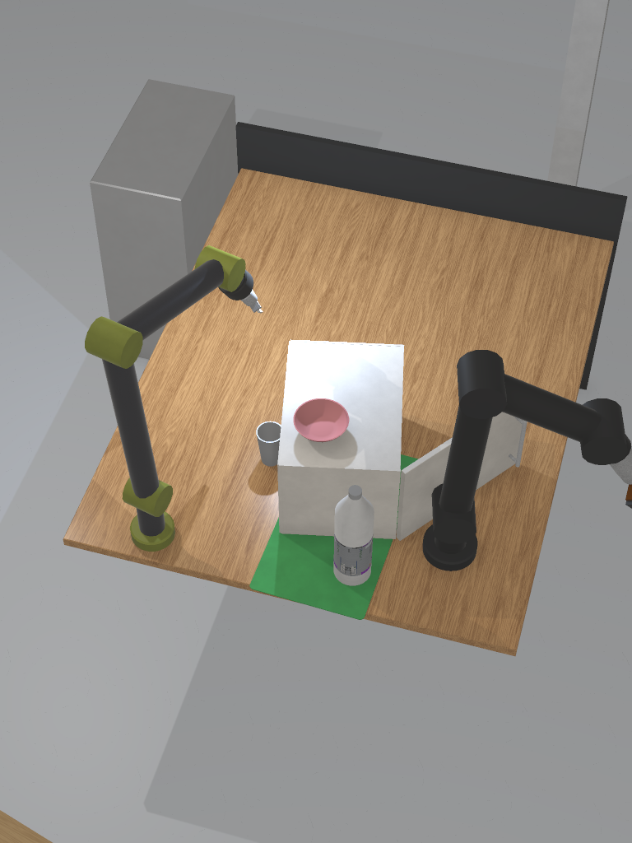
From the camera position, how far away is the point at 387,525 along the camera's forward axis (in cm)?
361.8

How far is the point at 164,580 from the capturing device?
4.345 m

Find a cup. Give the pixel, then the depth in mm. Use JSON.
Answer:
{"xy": [269, 442], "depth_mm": 3712}

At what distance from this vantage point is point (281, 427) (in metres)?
3.534

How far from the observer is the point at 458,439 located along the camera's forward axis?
3.283m

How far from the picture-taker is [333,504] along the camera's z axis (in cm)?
356.5

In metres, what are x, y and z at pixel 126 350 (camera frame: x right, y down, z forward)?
(-0.378, -0.142, 3.056)

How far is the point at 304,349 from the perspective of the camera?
3.688m

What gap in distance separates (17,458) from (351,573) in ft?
4.872

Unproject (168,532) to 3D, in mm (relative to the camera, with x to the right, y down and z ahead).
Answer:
(-349, 262, 3630)

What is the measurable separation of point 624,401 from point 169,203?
1544mm

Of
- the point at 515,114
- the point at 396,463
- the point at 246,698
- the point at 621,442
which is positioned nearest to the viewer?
the point at 621,442

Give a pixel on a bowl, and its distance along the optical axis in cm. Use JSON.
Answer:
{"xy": [321, 420], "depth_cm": 354.3}

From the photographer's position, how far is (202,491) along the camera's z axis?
375.1 cm

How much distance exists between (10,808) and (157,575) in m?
0.779

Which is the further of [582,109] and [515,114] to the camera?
[515,114]

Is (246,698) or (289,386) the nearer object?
(289,386)

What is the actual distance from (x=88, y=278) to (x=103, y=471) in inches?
57.62

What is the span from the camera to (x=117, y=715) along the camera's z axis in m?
4.073
